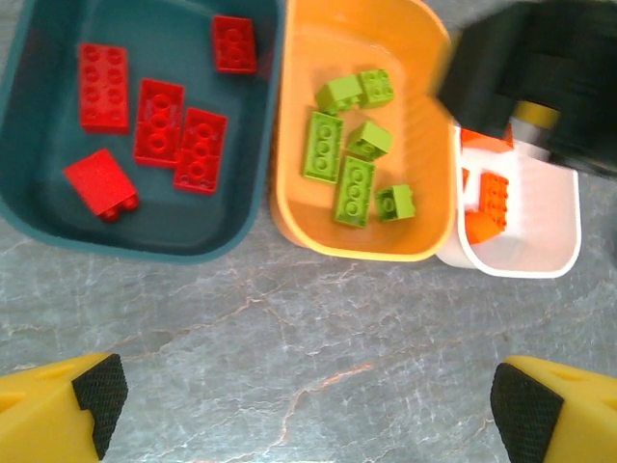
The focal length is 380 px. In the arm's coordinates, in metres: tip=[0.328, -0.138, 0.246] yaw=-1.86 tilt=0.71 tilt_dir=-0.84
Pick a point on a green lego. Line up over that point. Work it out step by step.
Green lego: at (354, 185)
Where the gripper would land: (194, 311)
Gap right in the image: about 0.141 m
Gap up in the image: about 0.112 m
Image right, in the arm's axes = (cos(yaw), sin(yaw)) = (cos(-1.86), sin(-1.86)) = (-0.285, -0.958)
Image up, in the arm's axes = (-sin(yaw), cos(yaw)) = (0.958, -0.285)
Move = gap right * image right + gap up * image up = 0.141 * (-0.285, -0.958) + 0.112 * (0.958, -0.285) = (0.067, -0.167) m
New position = tip + move = (0.328, -0.138) + (0.067, -0.167) = (0.395, -0.305) m
Distance to move = sqrt(0.067^2 + (-0.167)^2) = 0.180 m
Lined up already (within 0.02 m)? 0.180 >= 0.02, so no
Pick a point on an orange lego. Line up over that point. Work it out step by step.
Orange lego: at (504, 147)
Where the gripper would land: (194, 311)
Gap right in the image: about 0.331 m
Gap up in the image: about 0.171 m
Image right, in the arm's axes = (cos(yaw), sin(yaw)) = (cos(-1.86), sin(-1.86)) = (-0.285, -0.958)
Image up, in the arm's axes = (-sin(yaw), cos(yaw)) = (0.958, -0.285)
Move = gap right * image right + gap up * image up = 0.331 * (-0.285, -0.958) + 0.171 * (0.958, -0.285) = (0.069, -0.366) m
New position = tip + move = (0.328, -0.138) + (0.069, -0.366) = (0.397, -0.504) m
Distance to move = sqrt(0.069^2 + (-0.366)^2) = 0.372 m
Lined up already (within 0.02 m)? 0.372 >= 0.02, so no
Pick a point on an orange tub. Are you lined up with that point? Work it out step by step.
Orange tub: at (341, 38)
Where the gripper would land: (194, 311)
Gap right in the image: about 0.136 m
Gap up in the image: about 0.267 m
Image right, in the arm's axes = (cos(yaw), sin(yaw)) = (cos(-1.86), sin(-1.86)) = (-0.285, -0.958)
Image up, in the arm's axes = (-sin(yaw), cos(yaw)) = (0.958, -0.285)
Move = gap right * image right + gap up * image up = 0.136 * (-0.285, -0.958) + 0.267 * (0.958, -0.285) = (0.217, -0.206) m
New position = tip + move = (0.328, -0.138) + (0.217, -0.206) = (0.545, -0.344) m
Distance to move = sqrt(0.217^2 + (-0.206)^2) = 0.299 m
Lined up (within 0.02 m)? 0.299 >= 0.02, so no
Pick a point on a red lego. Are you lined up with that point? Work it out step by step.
Red lego: at (103, 65)
Where the gripper would land: (194, 311)
Gap right in the image: about -0.075 m
Gap up in the image: about 0.188 m
Image right, in the arm's axes = (cos(yaw), sin(yaw)) = (cos(-1.86), sin(-1.86)) = (-0.285, -0.958)
Image up, in the arm's axes = (-sin(yaw), cos(yaw)) = (0.958, -0.285)
Move = gap right * image right + gap up * image up = -0.075 * (-0.285, -0.958) + 0.188 * (0.958, -0.285) = (0.201, 0.018) m
New position = tip + move = (0.328, -0.138) + (0.201, 0.018) = (0.529, -0.120) m
Distance to move = sqrt(0.201^2 + 0.018^2) = 0.202 m
Lined up (within 0.02 m)? 0.202 >= 0.02, so no
